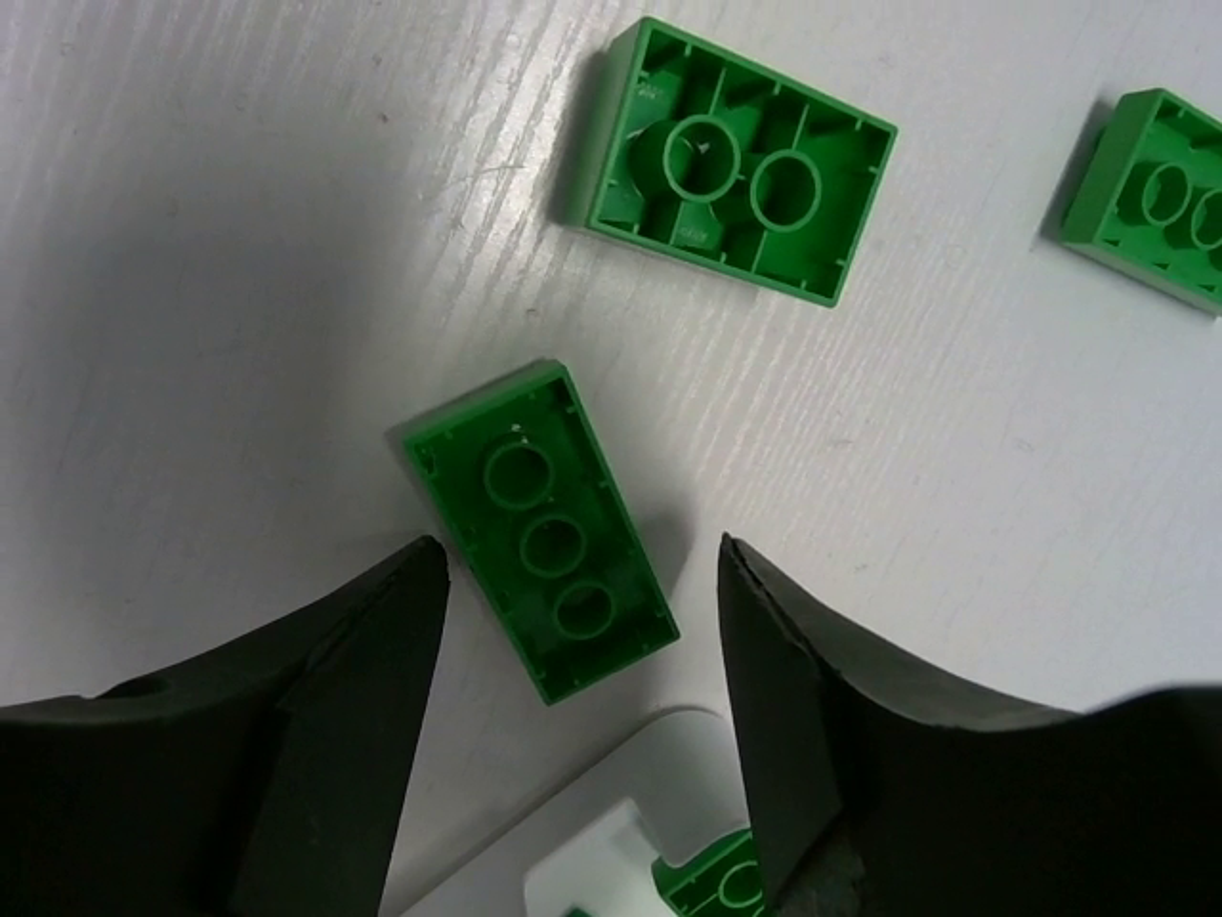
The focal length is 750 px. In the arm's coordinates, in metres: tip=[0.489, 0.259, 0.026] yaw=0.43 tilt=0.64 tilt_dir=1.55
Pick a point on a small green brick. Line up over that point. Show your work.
Small green brick: pixel (722, 167)
Spot straight below the gripper: (579, 553)
Error right in the image ≈ 0.020 m
Error up in the image ≈ 0.071 m
Image right, in the arm's axes = (cos(yaw), sin(yaw)) = (cos(0.43), sin(0.43)) = (0.909, 0.417)
Image up, in the arm's axes = (-sin(yaw), cos(yaw)) = (-0.417, 0.909)
Move = error right · image right + error up · image up = 0.020 · (0.909, 0.417) + 0.071 · (-0.417, 0.909) = (-0.011, 0.073) m
Target = tip + move = (0.489, 0.259) + (-0.011, 0.073) = (0.478, 0.332) m
Distance to move = √((-0.011)² + 0.073²) = 0.074 m
Lined up before moving (within 0.02 m)? 0.074 ≥ 0.02, so no
